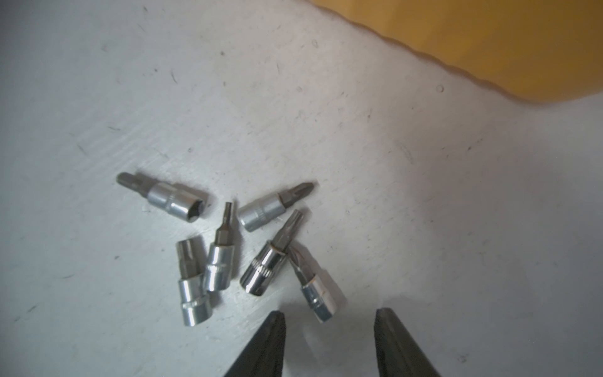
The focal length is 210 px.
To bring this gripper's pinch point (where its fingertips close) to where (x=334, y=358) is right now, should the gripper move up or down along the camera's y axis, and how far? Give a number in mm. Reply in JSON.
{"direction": "down", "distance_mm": 20}

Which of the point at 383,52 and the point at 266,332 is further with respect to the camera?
the point at 383,52

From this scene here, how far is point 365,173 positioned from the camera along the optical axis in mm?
100

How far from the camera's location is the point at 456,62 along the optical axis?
0.09m

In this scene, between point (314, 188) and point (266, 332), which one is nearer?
point (266, 332)

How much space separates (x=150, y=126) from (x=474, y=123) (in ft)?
0.49

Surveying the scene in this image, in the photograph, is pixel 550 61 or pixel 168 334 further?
pixel 168 334

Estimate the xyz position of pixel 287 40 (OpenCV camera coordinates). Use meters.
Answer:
(-0.009, -0.065, 0.096)

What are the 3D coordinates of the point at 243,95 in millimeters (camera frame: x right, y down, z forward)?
(-29, -41, 95)

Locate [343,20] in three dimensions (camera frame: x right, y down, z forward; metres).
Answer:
(0.016, -0.073, 0.096)

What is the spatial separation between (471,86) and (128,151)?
16.0cm

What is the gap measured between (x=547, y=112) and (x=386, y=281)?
113 millimetres

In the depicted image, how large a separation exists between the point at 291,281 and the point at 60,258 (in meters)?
0.10

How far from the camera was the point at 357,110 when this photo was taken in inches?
3.88

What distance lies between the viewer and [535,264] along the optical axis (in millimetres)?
107

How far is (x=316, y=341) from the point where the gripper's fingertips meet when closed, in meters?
0.01

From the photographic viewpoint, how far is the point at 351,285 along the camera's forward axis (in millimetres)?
98

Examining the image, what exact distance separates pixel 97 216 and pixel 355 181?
115 mm

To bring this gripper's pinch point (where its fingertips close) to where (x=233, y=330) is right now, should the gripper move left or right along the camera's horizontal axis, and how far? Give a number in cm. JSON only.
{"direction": "left", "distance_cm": 3.9}

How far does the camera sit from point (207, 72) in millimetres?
94

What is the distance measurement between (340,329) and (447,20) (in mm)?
120

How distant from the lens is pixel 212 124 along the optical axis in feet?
0.31

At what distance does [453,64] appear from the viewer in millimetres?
90

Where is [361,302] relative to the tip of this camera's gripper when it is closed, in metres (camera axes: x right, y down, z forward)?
(0.020, -0.004, 0.004)

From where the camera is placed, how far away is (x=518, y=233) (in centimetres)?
10.6
